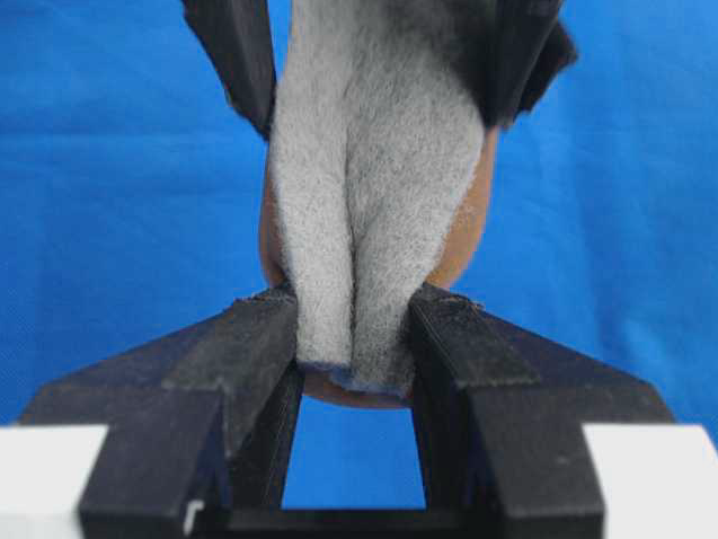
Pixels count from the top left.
Range to pixel x=399, y=464?
0.265 m
Along the viewing direction, how far away is pixel x=489, y=267?
0.286 m
Estimate the camera's range to pixel x=426, y=333.
0.118 m
the depth at pixel x=166, y=139?
0.308 m
what is distance of pixel x=251, y=78 to the camera
0.130 m
